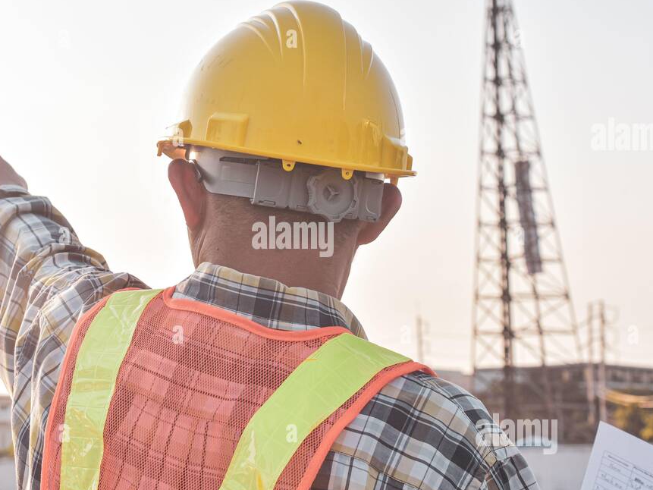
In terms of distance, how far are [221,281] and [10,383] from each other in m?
0.89

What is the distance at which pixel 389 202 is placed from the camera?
2065mm

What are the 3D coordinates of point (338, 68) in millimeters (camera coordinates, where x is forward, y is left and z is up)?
(2050, -26, 391)

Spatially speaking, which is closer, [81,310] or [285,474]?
[285,474]

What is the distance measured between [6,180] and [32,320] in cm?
74

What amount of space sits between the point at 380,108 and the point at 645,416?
3096 centimetres

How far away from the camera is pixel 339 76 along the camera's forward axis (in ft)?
6.75

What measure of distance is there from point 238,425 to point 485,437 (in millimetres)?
440

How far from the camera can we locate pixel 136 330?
1.84m

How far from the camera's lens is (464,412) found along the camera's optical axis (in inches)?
62.5

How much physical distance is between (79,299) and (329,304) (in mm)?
676

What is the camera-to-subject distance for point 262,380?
65.9 inches

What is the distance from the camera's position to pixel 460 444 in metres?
1.55

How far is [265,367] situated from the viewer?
1.68 metres

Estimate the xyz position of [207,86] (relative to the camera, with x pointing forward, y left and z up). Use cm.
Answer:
(211, 27, 36)

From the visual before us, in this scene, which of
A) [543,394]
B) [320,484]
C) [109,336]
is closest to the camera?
[320,484]

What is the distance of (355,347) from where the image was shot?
66.1 inches

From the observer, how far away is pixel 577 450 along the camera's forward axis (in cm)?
2138

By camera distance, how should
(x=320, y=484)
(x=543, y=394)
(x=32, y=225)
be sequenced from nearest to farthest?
(x=320, y=484) < (x=32, y=225) < (x=543, y=394)

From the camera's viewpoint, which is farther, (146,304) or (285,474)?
(146,304)

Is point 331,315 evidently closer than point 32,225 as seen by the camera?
Yes

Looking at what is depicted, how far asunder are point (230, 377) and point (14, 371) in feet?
2.97

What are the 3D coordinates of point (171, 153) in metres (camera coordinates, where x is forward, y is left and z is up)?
(2.23, 0.38, 0.22)
